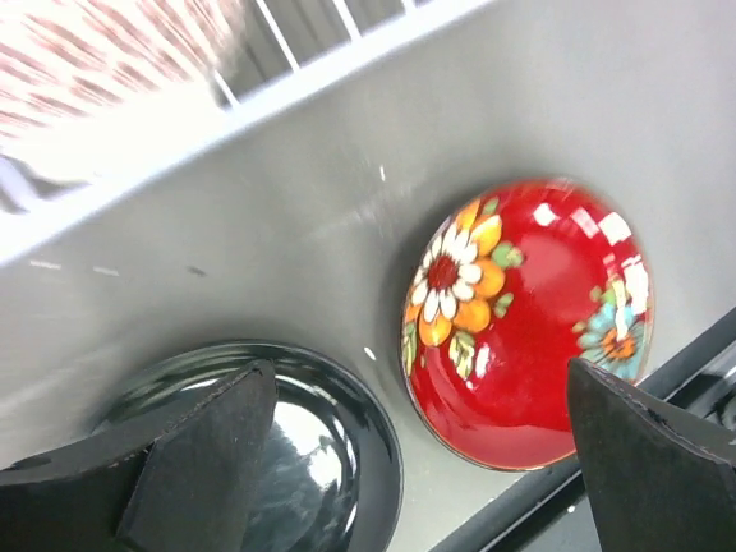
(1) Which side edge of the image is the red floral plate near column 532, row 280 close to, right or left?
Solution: right
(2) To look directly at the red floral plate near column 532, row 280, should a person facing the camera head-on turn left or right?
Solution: left
